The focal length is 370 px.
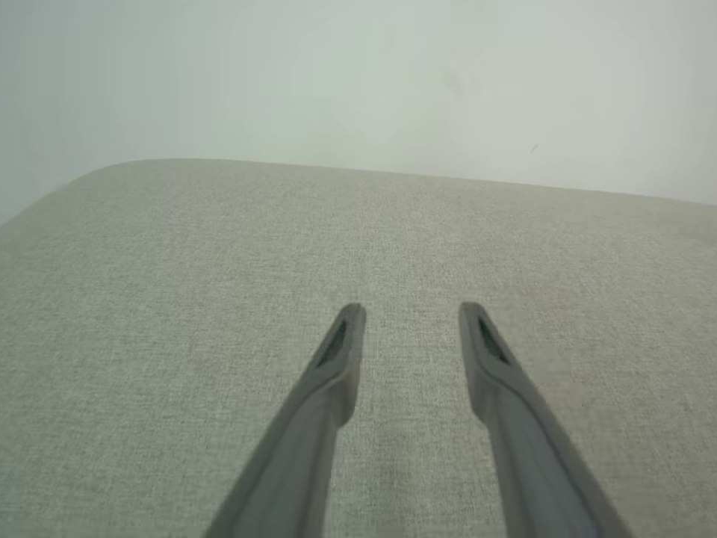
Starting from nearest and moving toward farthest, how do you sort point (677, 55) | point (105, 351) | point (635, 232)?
point (105, 351) < point (635, 232) < point (677, 55)

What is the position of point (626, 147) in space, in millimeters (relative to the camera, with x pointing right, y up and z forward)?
(457, 209, 571)

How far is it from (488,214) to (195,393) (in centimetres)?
26.1

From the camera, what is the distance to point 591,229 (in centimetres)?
30.6

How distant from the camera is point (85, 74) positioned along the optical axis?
56.6 centimetres

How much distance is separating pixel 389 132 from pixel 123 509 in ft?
1.806

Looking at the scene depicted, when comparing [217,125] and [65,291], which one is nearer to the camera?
[65,291]

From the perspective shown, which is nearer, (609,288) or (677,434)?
(677,434)

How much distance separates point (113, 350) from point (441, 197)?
0.909ft

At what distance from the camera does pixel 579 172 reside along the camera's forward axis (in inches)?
23.69

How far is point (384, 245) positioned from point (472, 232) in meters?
0.076

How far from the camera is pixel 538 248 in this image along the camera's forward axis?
27.3 centimetres

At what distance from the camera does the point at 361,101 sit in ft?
1.825

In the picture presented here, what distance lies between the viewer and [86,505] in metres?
0.148

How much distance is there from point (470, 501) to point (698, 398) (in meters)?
0.143

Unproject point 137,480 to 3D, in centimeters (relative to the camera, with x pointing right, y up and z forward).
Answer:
(-8.8, -8.4, 15.4)

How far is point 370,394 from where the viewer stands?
179 millimetres

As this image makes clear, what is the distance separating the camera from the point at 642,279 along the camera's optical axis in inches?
9.70

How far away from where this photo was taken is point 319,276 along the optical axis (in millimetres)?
244

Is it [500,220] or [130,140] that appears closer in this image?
[500,220]

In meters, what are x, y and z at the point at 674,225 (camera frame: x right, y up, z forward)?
(0.314, 0.043, 0.328)

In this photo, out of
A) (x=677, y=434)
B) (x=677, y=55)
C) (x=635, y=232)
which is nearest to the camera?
(x=677, y=434)

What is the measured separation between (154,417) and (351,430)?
0.288 ft
